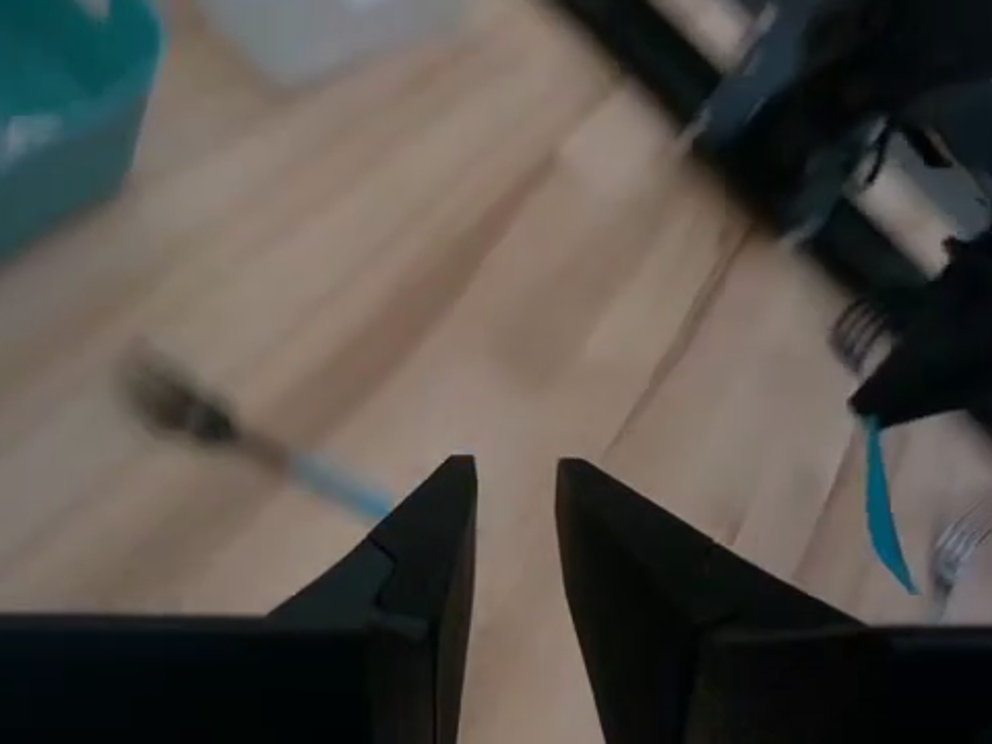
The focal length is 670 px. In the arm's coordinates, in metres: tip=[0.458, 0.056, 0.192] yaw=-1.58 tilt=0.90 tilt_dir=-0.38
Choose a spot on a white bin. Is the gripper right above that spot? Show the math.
White bin: pixel (302, 38)
Where the gripper would land: (292, 626)
Error right in the picture ≈ -0.037 m
Error up in the picture ≈ 0.278 m
Picture right, in the arm's axes = (cos(yaw), sin(yaw)) = (cos(-1.58), sin(-1.58)) = (-0.009, -1.000)
Picture up, in the arm's axes = (-sin(yaw), cos(yaw)) = (1.000, -0.009)
Move = error right · picture right + error up · picture up = -0.037 · (-0.009, -1.000) + 0.278 · (1.000, -0.009) = (0.278, 0.034) m
Goal = tip + move = (0.458, 0.056) + (0.278, 0.034) = (0.736, 0.090) m
Distance to move = √(0.278² + 0.034²) = 0.280 m
Lined up (within 0.02 m)? 0.280 ≥ 0.02, so no
